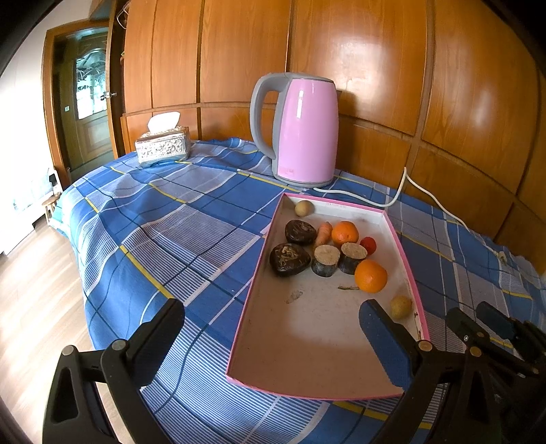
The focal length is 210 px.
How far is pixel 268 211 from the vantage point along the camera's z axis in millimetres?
360

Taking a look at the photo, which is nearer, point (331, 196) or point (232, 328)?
point (232, 328)

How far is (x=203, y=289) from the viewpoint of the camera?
22.3 cm

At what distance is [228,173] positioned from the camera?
475 millimetres

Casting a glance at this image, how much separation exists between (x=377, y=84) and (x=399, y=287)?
0.485 meters

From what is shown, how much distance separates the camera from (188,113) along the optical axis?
0.714 m

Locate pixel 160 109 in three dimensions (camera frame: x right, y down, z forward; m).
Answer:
(-0.534, -0.623, 0.771)

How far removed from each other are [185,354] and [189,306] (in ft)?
0.175

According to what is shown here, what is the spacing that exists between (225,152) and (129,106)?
93.3 cm

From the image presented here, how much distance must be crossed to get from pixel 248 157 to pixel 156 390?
1.915 feet

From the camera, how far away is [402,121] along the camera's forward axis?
39.5 cm

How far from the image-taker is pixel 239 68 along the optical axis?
1.698ft

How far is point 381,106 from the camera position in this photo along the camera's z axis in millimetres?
403

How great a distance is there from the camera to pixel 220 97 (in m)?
0.614

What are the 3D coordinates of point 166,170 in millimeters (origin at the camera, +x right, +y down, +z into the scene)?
(-297, -190, 518)

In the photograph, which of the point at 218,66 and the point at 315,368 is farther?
the point at 218,66

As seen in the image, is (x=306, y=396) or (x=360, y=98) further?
(x=360, y=98)

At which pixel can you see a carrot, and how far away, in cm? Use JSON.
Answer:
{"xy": [323, 233], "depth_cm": 28.6}
